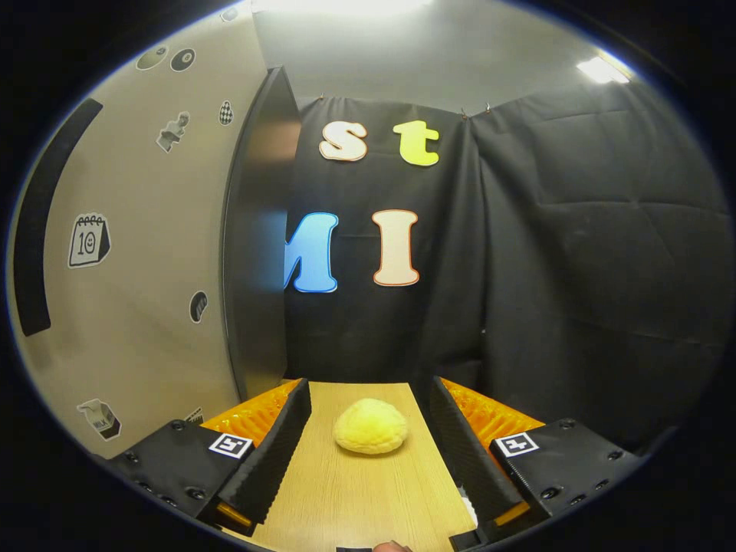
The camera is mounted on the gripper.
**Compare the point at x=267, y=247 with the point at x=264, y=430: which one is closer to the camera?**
the point at x=264, y=430

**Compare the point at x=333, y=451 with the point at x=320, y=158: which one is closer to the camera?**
the point at x=333, y=451

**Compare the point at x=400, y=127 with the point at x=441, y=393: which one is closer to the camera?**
the point at x=441, y=393

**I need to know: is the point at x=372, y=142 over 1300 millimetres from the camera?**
nope

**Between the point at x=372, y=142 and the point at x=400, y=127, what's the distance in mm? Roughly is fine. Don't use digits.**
one hundred seventy-two millimetres

